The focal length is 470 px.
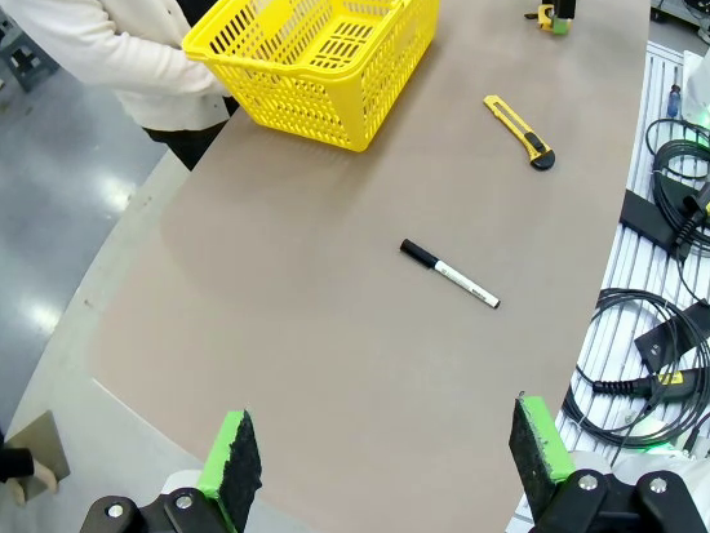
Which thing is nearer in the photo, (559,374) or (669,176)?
(559,374)

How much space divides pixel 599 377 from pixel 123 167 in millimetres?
2100

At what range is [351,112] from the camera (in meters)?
0.528

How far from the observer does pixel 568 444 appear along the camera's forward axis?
0.557 metres

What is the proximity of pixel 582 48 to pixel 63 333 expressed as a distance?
1.994 metres

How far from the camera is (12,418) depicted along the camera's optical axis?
1577 millimetres

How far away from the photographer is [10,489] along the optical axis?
1.395 meters

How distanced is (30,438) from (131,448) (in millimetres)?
567

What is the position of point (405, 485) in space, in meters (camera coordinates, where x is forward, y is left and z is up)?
(0.458, -0.053, -0.233)

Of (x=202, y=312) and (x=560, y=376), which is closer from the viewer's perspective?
(x=560, y=376)

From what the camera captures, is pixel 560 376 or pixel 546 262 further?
pixel 546 262

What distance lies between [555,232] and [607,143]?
175mm

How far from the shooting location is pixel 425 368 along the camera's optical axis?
507mm

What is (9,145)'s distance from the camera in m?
2.338

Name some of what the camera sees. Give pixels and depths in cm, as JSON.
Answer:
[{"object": "yellow utility knife", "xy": [520, 132], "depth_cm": 59.7}, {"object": "tape measure", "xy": [546, 18], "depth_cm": 66.7}, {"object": "table", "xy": [319, 359], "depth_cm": 53.3}, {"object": "person", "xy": [87, 23], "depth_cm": 51.9}, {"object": "white marker", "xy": [449, 274], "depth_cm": 53.7}, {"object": "yellow basket", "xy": [402, 54], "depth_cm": 58.5}]

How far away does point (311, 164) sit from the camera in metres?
0.644

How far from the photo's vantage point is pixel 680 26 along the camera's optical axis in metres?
1.767

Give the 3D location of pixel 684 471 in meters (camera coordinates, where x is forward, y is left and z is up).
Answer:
(0.419, -0.391, -0.244)
